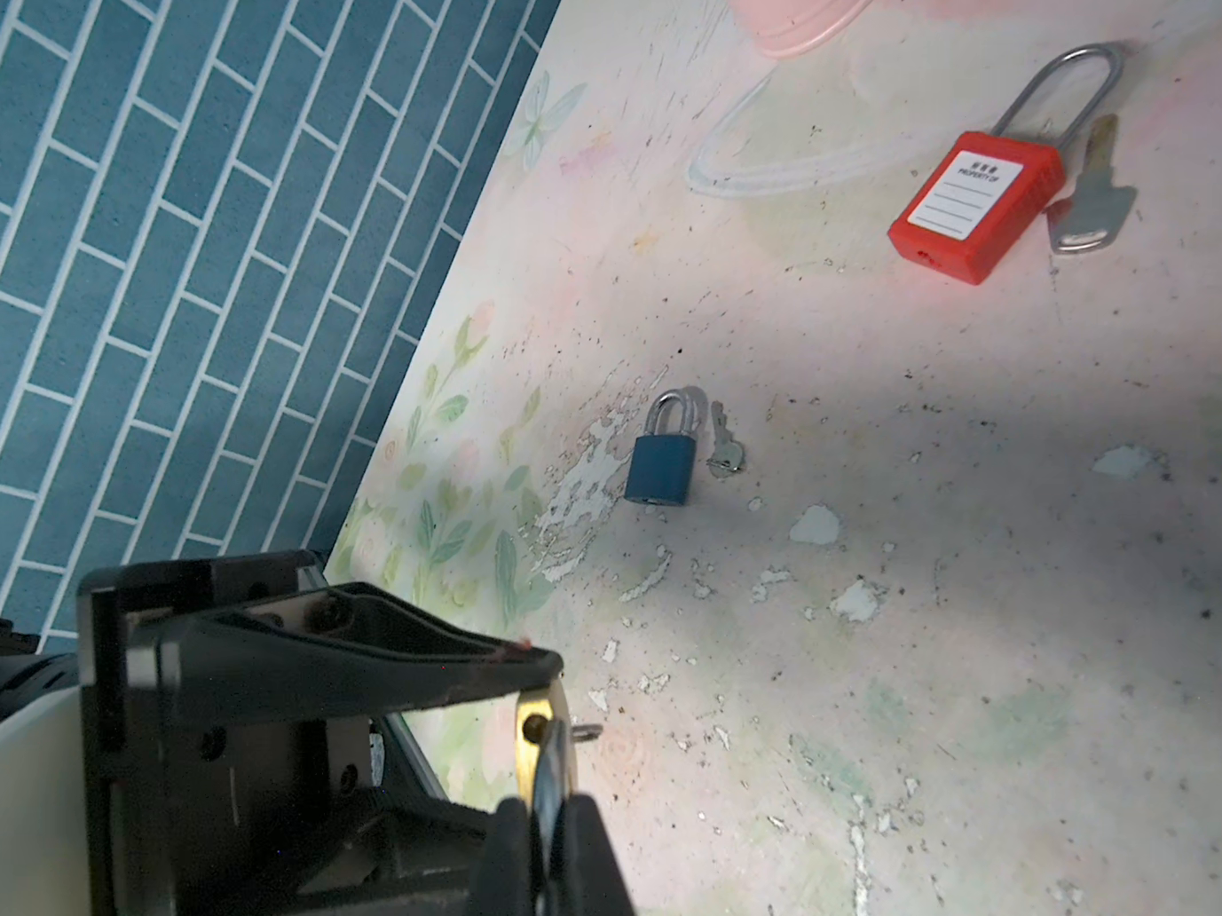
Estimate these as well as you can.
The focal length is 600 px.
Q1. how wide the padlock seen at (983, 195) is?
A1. 3.4 cm

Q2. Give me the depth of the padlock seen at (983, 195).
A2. 23.4 cm

